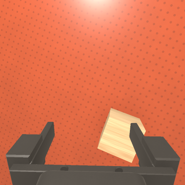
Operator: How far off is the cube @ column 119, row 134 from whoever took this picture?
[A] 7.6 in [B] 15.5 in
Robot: A
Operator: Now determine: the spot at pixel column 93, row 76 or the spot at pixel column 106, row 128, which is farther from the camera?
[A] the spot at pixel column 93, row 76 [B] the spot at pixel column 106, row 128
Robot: A
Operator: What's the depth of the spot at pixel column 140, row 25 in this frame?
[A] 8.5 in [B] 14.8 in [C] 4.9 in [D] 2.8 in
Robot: A
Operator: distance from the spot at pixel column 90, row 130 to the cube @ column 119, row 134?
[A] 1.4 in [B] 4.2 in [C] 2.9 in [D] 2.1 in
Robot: C
